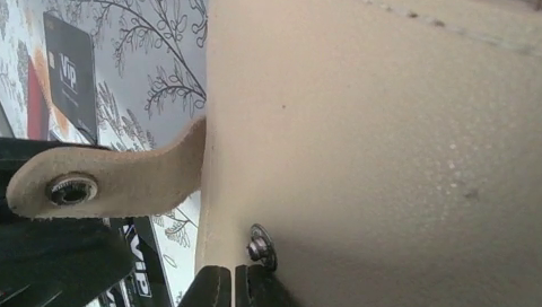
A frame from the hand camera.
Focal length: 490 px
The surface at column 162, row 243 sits 7 inches from the camera.
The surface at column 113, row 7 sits 7 inches from the camera.
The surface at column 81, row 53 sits 8 inches from the camera.
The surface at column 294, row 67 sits 3 inches from the camera.
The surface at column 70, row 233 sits 4 inches from the camera.
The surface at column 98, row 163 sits 4 inches from the camera.
